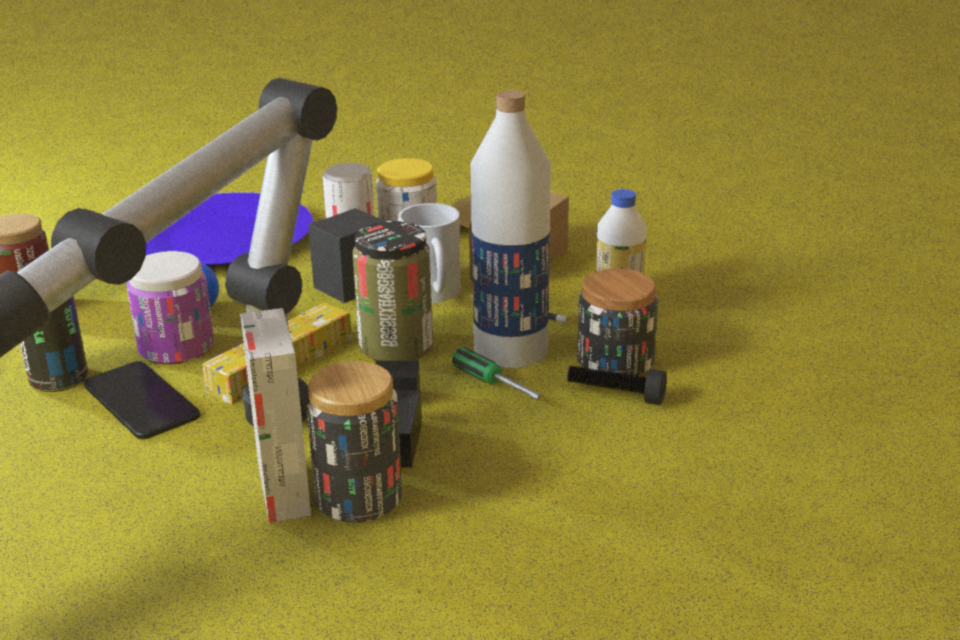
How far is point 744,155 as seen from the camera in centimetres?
198.7

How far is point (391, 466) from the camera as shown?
3.621ft

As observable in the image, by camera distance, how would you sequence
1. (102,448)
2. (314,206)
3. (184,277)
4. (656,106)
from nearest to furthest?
(102,448) → (184,277) → (314,206) → (656,106)

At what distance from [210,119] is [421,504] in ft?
4.162

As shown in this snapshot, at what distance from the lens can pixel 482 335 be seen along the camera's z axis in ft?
4.491

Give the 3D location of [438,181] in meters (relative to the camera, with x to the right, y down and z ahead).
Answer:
(-0.066, -0.222, 1.900)

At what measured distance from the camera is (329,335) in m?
1.399

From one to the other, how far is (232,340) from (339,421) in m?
0.421

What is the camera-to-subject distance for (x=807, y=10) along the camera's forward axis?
2.882 meters

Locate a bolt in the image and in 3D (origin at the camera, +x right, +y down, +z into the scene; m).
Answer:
[623, 382], at (0.157, 0.068, 1.293)

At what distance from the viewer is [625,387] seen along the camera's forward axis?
1.295 m

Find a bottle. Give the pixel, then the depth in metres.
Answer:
[511, 239], 1.295 metres

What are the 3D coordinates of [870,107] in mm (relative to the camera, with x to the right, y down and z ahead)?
(727, -395, 2207)

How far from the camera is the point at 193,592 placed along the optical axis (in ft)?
3.389

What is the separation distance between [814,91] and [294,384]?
156.7 cm

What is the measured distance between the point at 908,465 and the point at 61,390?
0.915 meters

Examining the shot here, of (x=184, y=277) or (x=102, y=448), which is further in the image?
(x=184, y=277)

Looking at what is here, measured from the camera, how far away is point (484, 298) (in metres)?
1.343

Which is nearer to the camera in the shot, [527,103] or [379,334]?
[379,334]
